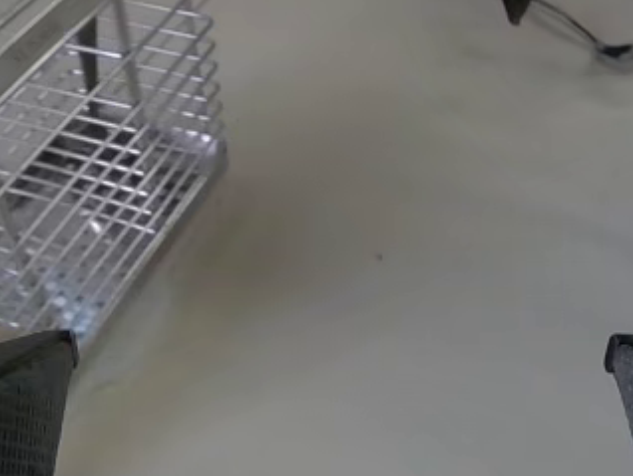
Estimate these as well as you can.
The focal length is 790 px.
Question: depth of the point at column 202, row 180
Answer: 35.9 centimeters

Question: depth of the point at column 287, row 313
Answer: 31.9 centimeters

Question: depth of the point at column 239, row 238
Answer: 35.0 centimeters

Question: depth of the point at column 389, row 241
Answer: 34.7 centimeters

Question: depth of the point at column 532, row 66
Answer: 44.4 centimeters

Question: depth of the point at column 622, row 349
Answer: 10.5 centimeters

